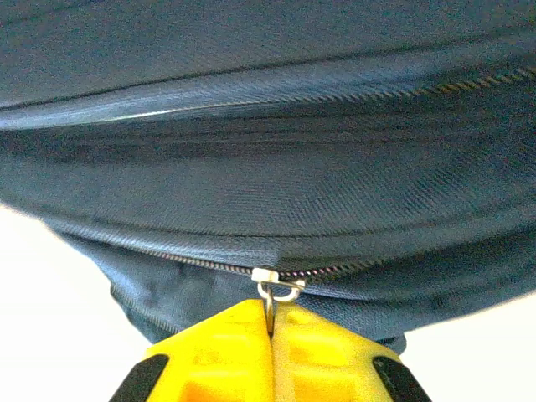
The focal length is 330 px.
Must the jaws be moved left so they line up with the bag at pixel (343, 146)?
No.

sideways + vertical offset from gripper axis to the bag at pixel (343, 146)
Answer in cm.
2.3 centimeters right and 4.0 centimeters up.

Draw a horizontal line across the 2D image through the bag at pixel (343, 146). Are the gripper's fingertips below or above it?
Below.

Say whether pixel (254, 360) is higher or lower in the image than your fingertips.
Lower.

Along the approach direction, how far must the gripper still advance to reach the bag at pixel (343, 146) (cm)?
3.4 centimeters.

